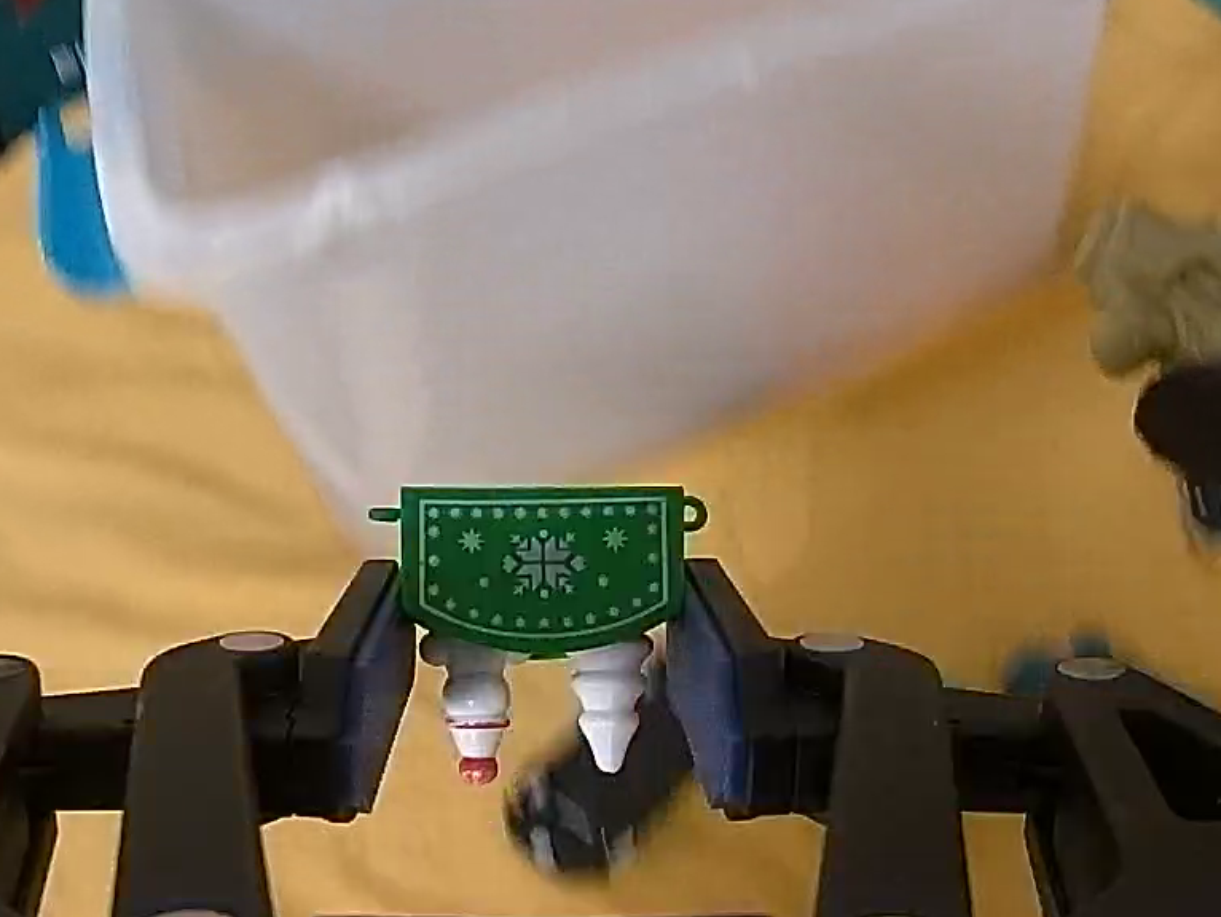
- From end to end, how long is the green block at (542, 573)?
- 1.2 inches
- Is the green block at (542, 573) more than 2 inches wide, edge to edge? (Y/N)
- N
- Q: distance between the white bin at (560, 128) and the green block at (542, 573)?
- 4.6 inches
